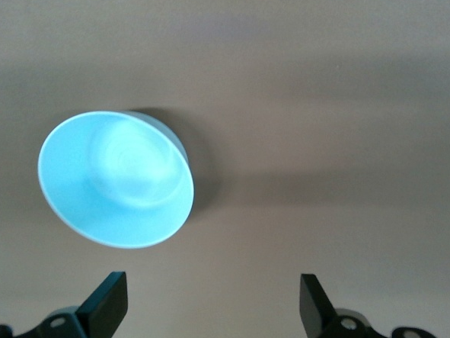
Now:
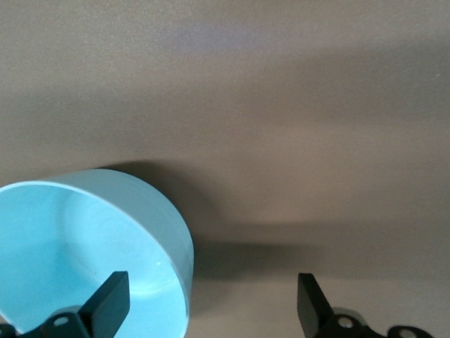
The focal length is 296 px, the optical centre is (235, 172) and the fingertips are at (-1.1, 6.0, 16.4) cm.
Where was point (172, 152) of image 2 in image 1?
[180, 104]
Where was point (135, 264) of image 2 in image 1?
[145, 184]
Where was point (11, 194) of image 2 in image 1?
[64, 129]
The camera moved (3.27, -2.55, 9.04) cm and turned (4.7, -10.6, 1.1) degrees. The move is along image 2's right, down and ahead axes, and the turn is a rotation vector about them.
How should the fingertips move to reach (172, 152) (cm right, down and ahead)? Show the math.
Same point in image 1: (180, 104)
Lens distortion: small
Without the rotation = (180, 104) rotated by (-4.7, 10.6, -1.1) degrees = (235, 131)
Disparity in x = 235 − 172 = 63 px
Pixels from centre = 235 − 235 = 0 px
Depth = (focal length × move right − pixels from centre × move ahead) / disparity = (296 × 3.27 − 0 × 9.04) / 63 = (967.92 − 0) / 63 = 967.92 / 63 = 15.4 cm
Right of the camera = (x − centre x) × depth / focal length = (172 − 235) × 15.4 / 296 = -3.3 cm
Down from the camera = (y − centre y) × depth / focal length = (152 − 172) × 15.4 / 296 = -1.0 cm
Offset = (right, down, depth) − fingertips = (-3.3, -1.0, 15.4) − (-1.1, 6.0, 16.4) = (-2.2, -7.0, -1.0) cm
Would the fingertips close on that exact spot? no
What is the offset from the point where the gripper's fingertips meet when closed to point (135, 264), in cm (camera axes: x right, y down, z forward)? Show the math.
Same point in image 1: (145, 184)
Lens distortion: small
Without the rotation = (145, 184) rotated by (-4.7, 10.6, -1.1) degrees = (202, 209)
Disparity in x = 202 − 135 = 67 px
Pixels from centre = 202 − 235 = -33 px
Depth = (focal length × move right − pixels from centre × move ahead) / disparity = (296 × 3.27 − (-33) × 9.04) / 67 = (967.92 − (-298.32)) / 67 = 1266.24 / 67 = 18.9 cm
Right of the camera = (x − centre x) × depth / focal length = (135 − 235) × 18.9 / 296 = -6.4 cm
Down from the camera = (y − centre y) × depth / focal length = (264 − 172) × 18.9 / 296 = 5.9 cm
Offset = (right, down, depth) − fingertips = (-6.4, 5.9, 18.9) − (-1.1, 6.0, 16.4) = (-5.3, -0.1, 2.5) cm
Would the fingertips close on that exact spot? no
